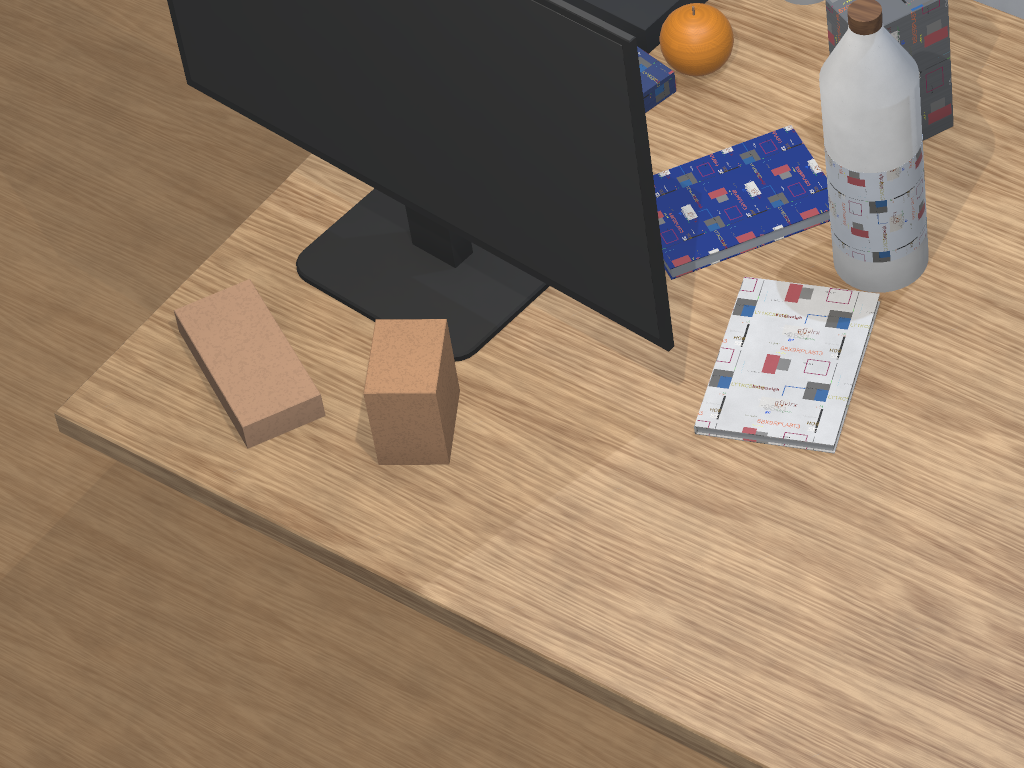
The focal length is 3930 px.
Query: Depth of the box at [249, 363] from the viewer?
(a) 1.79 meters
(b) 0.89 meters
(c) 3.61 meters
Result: (c)
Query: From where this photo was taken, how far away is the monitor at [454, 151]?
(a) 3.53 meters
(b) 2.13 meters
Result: (a)
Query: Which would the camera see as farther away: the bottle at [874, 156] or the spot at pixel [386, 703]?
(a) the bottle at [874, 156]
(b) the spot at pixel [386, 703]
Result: (b)
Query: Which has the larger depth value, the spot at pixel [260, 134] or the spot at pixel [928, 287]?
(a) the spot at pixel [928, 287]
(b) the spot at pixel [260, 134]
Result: (b)
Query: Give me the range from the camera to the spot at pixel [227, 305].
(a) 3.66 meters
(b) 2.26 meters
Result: (a)
